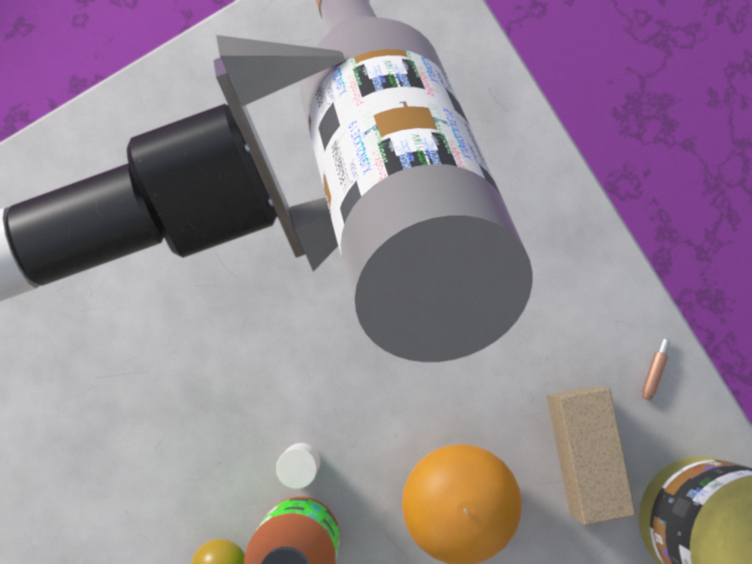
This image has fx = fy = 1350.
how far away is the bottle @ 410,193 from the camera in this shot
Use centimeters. ~56.0 centimetres
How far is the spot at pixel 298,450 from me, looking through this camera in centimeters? ~89.8 centimetres
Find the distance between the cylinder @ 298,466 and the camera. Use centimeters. ~89.7 centimetres
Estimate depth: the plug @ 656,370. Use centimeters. ~95.3 centimetres
